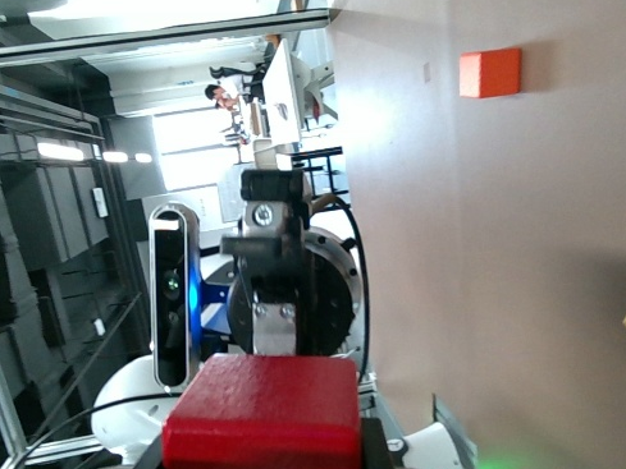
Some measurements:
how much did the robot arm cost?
can't tell from the photo
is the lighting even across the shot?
no, the window and ceiling lights are blown out while the left side has quite dark areas.
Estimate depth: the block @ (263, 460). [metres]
0.119m.
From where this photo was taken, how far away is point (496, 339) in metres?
0.690m from the camera.
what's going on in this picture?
it's a sideways view of a robot arm with a camera mounted on it, a red block close up at the bottom, an orange-red block on a plain surface, and a room with a person in the background.
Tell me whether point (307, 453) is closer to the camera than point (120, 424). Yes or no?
yes
